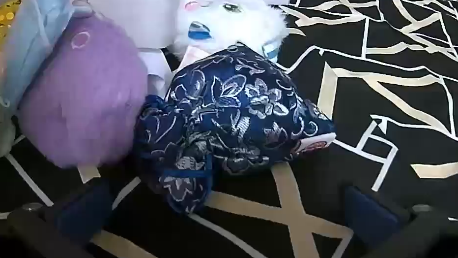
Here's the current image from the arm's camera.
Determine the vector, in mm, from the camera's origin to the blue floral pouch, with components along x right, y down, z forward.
[0, 7, 158]
